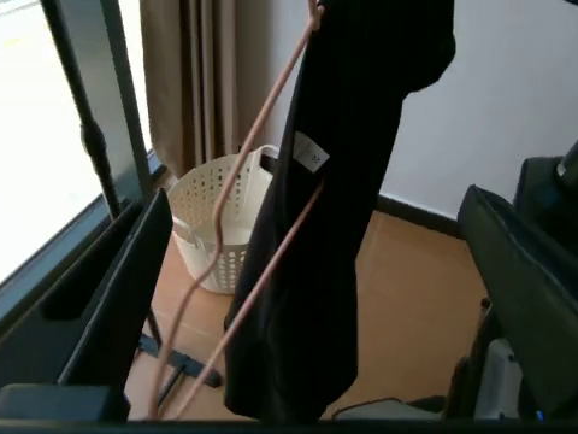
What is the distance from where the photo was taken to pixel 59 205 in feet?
4.889

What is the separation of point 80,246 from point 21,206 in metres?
0.233

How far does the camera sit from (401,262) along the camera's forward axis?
1.559 metres

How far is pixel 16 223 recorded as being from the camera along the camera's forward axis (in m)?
1.354

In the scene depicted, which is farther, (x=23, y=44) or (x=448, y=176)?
(x=448, y=176)

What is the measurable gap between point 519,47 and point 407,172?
1.875 feet

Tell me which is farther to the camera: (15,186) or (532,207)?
(15,186)

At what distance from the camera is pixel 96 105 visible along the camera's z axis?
127.7 centimetres

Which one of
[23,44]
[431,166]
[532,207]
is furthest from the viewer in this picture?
[431,166]

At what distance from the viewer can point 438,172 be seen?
151.7cm

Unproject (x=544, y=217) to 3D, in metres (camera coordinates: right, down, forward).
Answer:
(0.328, 0.001, 0.499)

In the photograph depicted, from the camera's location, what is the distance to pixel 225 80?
1415mm

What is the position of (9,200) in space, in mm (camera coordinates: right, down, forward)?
(-933, -54, 1299)

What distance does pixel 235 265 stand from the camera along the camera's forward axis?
1.216 meters

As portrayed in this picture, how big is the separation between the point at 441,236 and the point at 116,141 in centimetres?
133.5

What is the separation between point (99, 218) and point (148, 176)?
260 mm

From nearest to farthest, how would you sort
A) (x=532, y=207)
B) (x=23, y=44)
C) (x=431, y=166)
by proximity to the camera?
1. (x=532, y=207)
2. (x=23, y=44)
3. (x=431, y=166)

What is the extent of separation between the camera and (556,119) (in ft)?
4.056

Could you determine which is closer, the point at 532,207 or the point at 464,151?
the point at 532,207

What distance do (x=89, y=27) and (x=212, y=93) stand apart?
45.8cm

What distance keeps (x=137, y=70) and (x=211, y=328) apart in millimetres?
908

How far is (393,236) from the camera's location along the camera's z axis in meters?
1.648

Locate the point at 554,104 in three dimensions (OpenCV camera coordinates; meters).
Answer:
(0.825, -0.350, 1.209)
